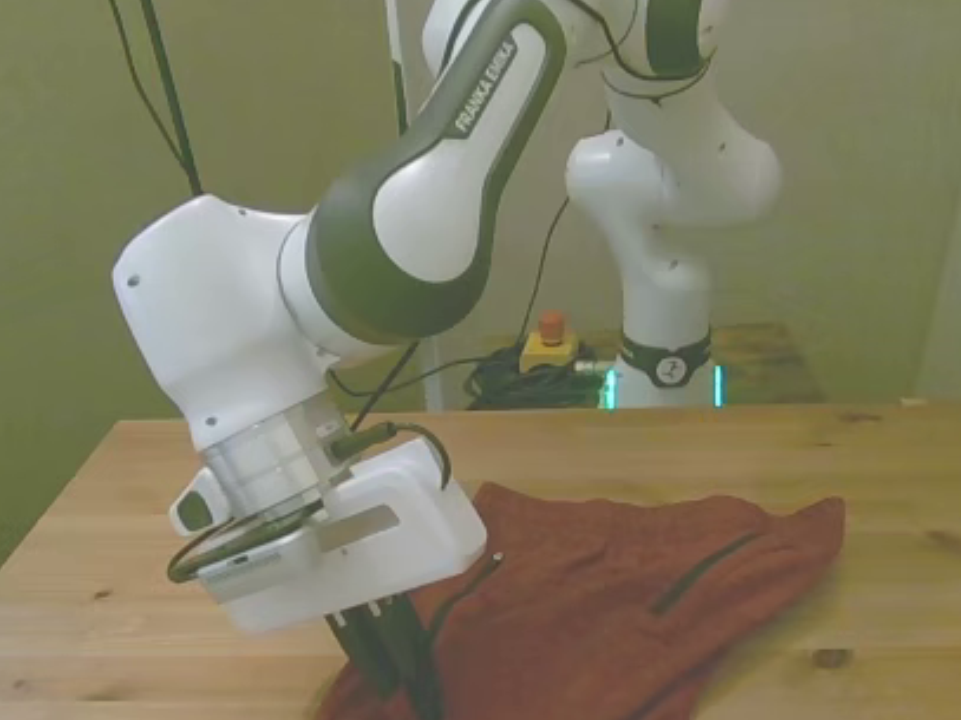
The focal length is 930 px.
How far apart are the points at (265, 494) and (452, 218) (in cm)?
18.7
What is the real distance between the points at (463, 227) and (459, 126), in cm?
6.6
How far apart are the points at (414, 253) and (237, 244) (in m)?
0.116
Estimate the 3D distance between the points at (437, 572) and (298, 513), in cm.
9.0
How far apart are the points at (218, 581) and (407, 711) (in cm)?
15.0
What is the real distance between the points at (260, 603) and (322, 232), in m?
0.247
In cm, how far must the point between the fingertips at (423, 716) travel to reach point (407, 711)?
1.2
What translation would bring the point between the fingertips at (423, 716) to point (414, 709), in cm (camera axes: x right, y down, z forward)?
-0.4, -0.8, -1.5
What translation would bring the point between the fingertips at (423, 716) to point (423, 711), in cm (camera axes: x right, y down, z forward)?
0.2, -0.8, -1.8
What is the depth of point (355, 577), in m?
0.559
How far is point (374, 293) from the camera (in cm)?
48.8
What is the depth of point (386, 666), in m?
0.599
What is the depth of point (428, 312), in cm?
50.0
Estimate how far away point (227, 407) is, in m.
0.523
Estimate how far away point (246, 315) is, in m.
0.520
